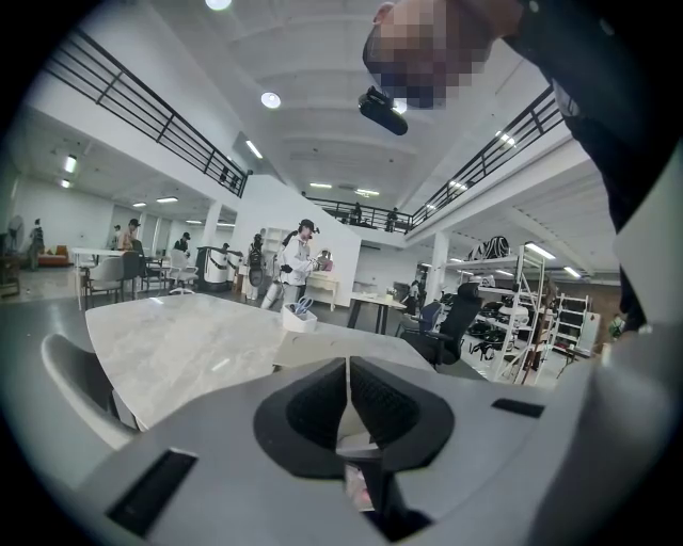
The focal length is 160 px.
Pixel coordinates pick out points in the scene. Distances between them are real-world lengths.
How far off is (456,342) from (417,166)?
246.28 inches

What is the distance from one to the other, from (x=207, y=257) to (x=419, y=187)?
23.706 ft

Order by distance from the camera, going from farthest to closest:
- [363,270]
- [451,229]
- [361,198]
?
[361,198], [363,270], [451,229]

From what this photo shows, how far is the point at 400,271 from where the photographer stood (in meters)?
6.08

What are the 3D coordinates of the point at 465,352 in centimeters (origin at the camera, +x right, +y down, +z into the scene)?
(248.2, 155.9, 256.5)

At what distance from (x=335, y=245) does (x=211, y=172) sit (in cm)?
417.5

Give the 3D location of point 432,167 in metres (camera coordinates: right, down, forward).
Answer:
(2.981, -3.542, 4.290)

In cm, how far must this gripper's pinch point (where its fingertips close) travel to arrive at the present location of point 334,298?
390.4

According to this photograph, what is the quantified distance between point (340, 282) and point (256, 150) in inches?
242.43

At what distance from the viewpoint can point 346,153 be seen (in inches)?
217.37

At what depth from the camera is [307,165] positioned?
6.62m

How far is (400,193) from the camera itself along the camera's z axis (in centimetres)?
717.8

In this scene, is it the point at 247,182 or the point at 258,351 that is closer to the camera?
the point at 258,351

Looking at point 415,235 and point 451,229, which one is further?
point 415,235

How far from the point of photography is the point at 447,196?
10.928 feet

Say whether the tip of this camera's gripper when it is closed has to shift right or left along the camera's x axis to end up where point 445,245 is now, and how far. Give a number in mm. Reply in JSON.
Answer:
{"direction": "right", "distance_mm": 2366}

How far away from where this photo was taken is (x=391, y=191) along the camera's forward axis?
291.92 inches

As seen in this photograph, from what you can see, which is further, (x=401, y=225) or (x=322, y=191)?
(x=322, y=191)

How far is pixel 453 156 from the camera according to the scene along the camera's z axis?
3909mm

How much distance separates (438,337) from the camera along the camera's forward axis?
4.129ft

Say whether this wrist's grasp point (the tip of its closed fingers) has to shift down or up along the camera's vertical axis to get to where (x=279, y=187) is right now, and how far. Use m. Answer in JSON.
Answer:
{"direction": "up", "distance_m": 2.675}

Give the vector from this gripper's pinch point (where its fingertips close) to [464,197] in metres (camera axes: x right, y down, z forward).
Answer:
(2.210, -1.458, 2.211)

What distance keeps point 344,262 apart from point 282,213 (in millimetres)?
2253

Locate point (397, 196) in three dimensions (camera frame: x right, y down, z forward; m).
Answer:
(2.816, -4.005, 7.452)

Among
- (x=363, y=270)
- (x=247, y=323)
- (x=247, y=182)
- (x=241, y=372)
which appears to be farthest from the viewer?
(x=363, y=270)

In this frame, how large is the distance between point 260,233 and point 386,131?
5182 mm

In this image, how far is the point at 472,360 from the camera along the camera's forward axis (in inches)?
87.98
